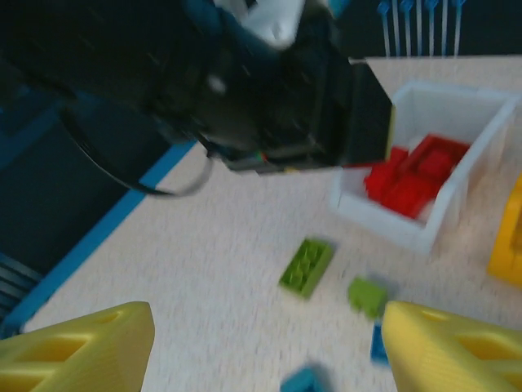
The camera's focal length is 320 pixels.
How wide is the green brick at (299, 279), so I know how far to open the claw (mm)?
36 millimetres
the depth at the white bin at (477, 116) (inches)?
13.4 inches.
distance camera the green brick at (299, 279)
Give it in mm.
The depth is 341 millimetres.
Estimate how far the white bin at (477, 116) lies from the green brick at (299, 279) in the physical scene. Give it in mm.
roughly 260 millimetres
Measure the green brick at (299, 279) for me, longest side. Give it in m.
I make the green brick at (299, 279) about 0.065 metres.
